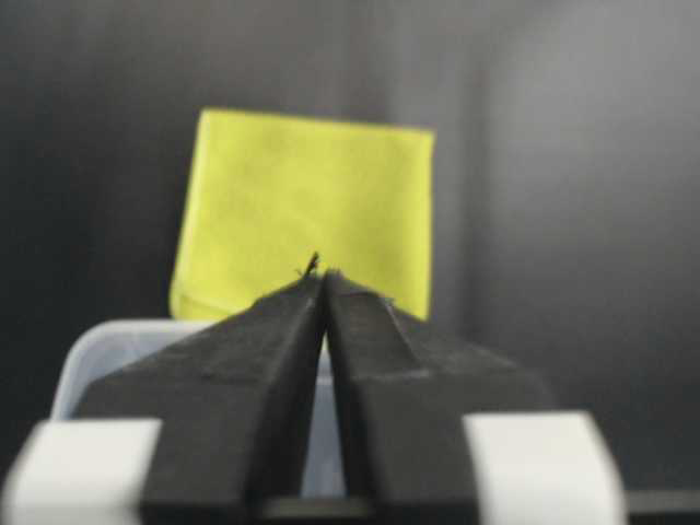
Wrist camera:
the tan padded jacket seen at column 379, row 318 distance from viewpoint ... Tan padded jacket not visible.
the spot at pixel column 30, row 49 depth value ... 461 millimeters.
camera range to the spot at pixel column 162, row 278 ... 412 millimeters.
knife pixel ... Not in the image.
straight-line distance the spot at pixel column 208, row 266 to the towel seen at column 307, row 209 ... 70 millimeters.
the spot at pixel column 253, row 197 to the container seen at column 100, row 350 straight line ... 132 millimeters.
